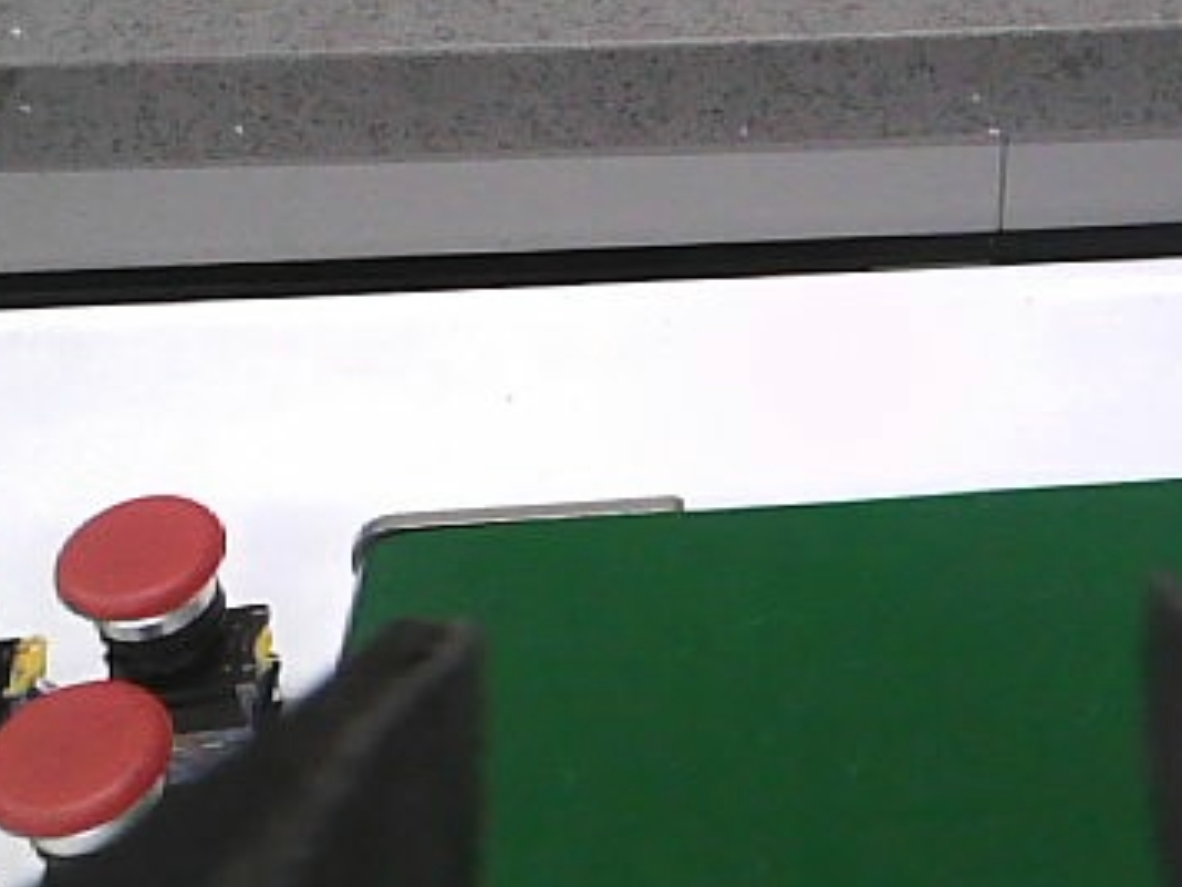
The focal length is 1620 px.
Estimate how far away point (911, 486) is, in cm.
50.0
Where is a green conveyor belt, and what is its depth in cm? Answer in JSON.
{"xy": [821, 835], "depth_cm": 32.7}
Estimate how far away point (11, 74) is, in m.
0.527
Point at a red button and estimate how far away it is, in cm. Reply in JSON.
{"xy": [134, 563], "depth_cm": 38.0}
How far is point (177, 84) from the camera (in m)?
0.532
